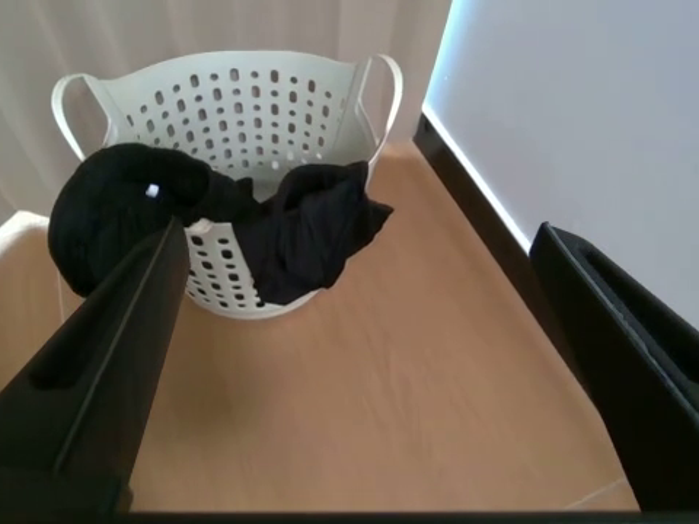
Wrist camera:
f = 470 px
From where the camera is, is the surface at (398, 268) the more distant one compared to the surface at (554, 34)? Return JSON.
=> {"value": true}
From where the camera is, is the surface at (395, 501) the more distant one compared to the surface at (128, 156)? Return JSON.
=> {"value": true}
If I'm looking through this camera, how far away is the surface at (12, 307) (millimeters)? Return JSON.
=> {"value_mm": 828}
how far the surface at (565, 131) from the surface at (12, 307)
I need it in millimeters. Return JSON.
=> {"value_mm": 988}
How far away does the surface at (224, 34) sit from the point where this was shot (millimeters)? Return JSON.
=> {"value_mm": 752}
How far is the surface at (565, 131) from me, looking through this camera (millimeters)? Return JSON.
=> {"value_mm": 729}
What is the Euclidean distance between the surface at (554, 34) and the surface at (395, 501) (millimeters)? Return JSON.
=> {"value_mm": 725}
